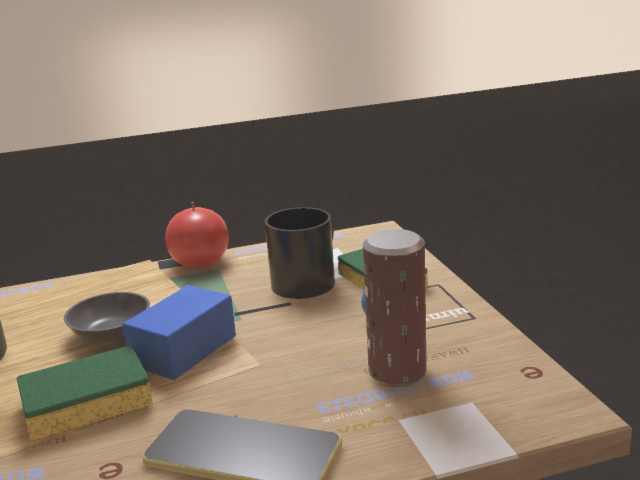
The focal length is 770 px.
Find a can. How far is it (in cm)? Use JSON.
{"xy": [395, 306], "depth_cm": 65.8}
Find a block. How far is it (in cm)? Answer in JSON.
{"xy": [181, 330], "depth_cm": 72.2}
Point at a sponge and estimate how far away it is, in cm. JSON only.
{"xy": [83, 392], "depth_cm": 66.3}
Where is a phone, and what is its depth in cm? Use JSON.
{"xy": [241, 448], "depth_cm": 61.2}
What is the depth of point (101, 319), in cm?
84.0
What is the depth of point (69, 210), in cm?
381.7
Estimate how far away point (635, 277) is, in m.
2.739
